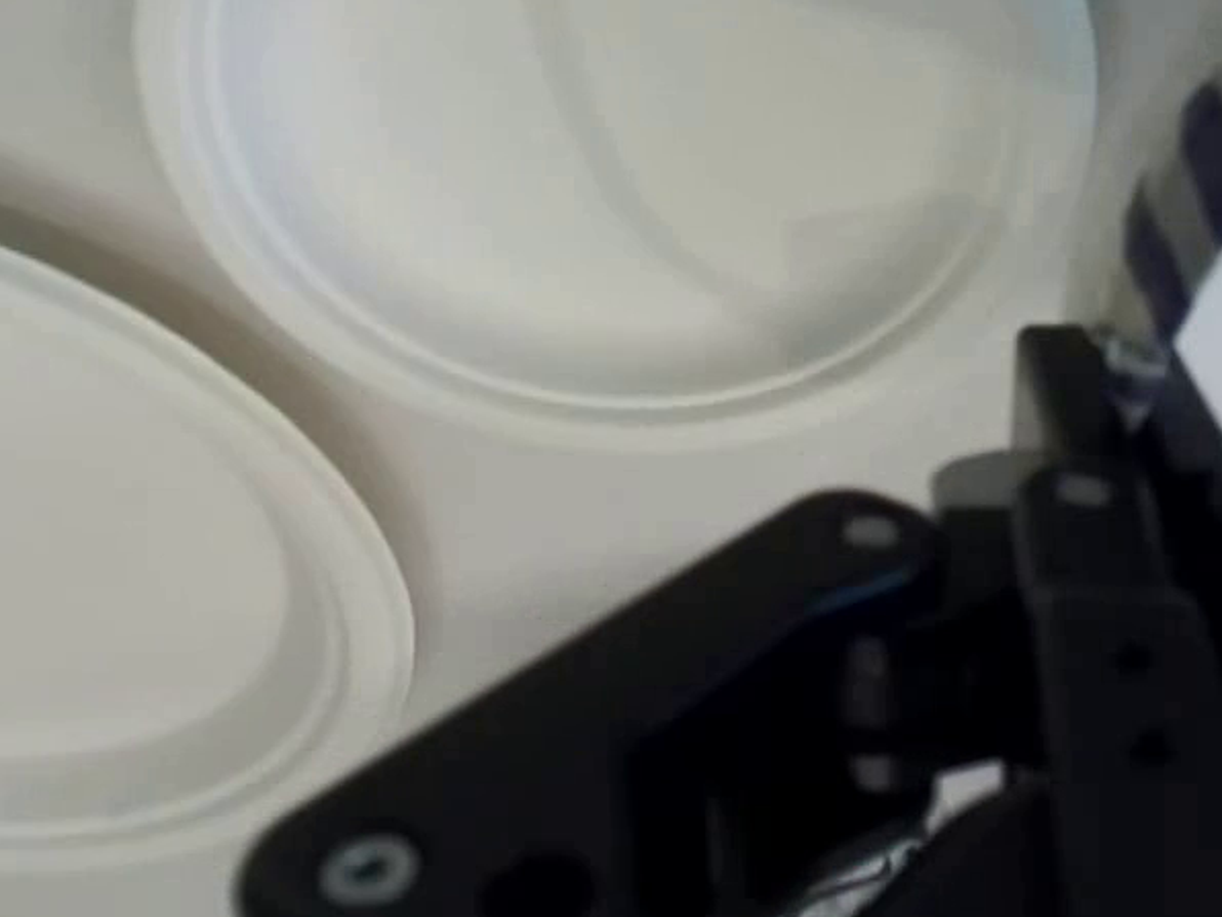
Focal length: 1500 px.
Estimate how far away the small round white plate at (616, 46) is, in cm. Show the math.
Physical span ≈ 14.5 cm
Edge pixels: (138, 42), (1089, 42)
Span in the image = 1089 - 138 = 951 px
Depth = focal length * physical span / span in the image = 1500 * 14.5 / 951 = 22.9 cm
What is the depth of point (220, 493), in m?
0.307
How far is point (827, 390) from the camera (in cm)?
28.2
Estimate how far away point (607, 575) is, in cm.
32.8
